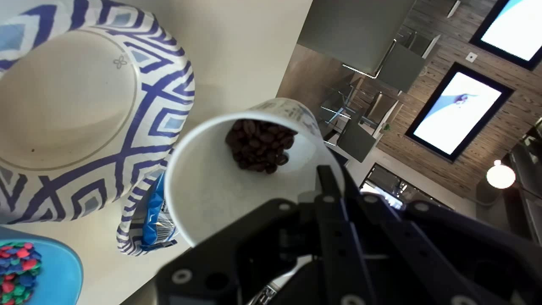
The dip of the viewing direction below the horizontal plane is 17 degrees.
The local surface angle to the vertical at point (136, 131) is 35 degrees.
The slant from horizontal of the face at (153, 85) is 65 degrees.
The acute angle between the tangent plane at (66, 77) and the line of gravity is 87 degrees.
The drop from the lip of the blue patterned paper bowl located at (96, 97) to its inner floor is 3.6 cm.
